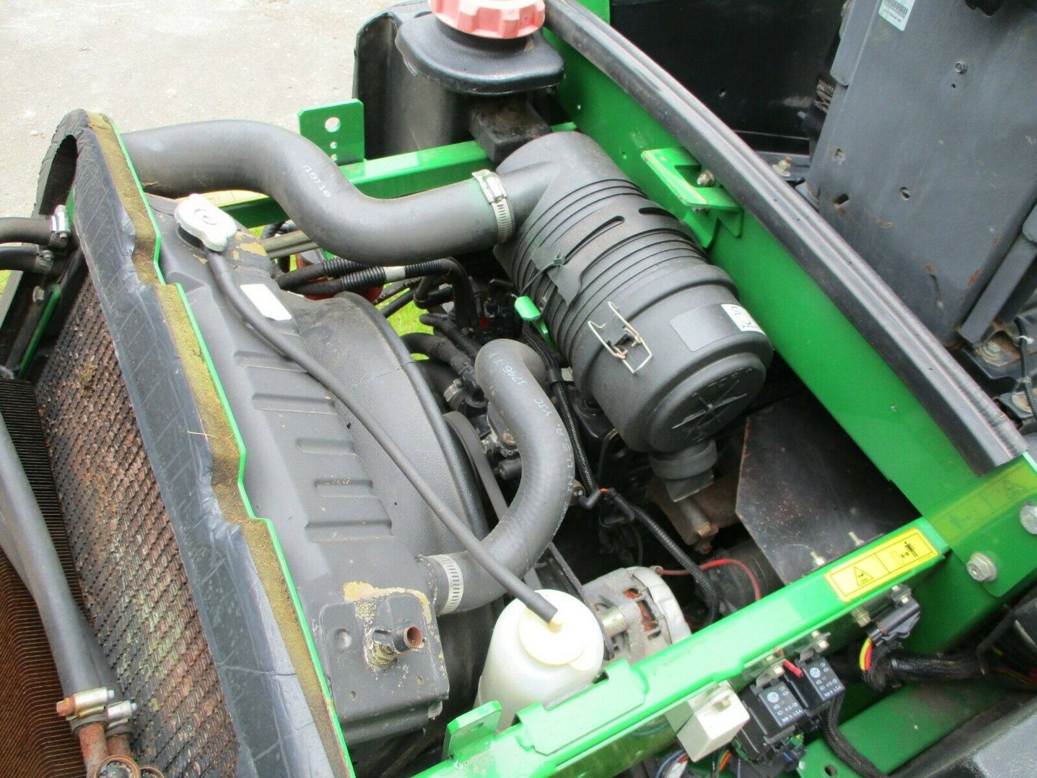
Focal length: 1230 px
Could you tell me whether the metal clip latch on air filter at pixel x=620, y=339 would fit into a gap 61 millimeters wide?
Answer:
yep
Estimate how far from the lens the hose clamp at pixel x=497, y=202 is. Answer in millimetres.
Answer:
1125
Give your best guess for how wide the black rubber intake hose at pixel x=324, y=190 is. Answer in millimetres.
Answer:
72
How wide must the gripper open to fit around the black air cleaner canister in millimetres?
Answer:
146
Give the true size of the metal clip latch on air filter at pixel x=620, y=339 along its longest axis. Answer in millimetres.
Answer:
60
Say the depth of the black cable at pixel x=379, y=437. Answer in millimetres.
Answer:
961
